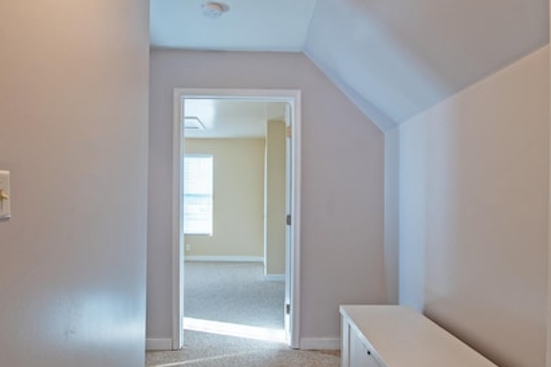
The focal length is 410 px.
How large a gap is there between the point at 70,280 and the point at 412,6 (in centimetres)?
164

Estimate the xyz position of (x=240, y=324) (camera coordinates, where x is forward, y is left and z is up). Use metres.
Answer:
(3.72, 0.32, -1.29)

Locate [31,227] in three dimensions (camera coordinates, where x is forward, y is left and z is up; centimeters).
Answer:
(109, 64, -12)

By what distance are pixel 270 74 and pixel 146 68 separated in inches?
47.5

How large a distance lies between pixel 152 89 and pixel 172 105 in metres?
0.19

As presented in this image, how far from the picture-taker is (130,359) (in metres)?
1.87

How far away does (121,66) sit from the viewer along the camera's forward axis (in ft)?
5.85

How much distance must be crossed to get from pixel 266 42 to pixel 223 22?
0.40m

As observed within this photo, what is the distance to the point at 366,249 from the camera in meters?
3.08

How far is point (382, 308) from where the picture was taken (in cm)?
239

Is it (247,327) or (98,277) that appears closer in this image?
(98,277)

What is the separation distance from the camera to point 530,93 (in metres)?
1.43

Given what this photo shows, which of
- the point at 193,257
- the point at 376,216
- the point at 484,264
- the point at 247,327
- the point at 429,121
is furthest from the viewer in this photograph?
the point at 193,257

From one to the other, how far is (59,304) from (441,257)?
178cm

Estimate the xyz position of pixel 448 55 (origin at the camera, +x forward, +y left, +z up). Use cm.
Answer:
(178, -75, 55)

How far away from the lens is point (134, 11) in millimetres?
1959

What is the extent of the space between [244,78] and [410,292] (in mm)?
1918

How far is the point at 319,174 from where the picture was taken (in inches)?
121

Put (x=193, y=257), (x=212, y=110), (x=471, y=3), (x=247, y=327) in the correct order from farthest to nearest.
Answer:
(x=193, y=257) → (x=212, y=110) → (x=247, y=327) → (x=471, y=3)

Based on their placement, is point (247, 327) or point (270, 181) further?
point (270, 181)

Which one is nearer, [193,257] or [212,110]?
[212,110]

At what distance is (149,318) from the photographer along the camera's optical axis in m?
3.03

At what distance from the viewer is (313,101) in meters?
3.11
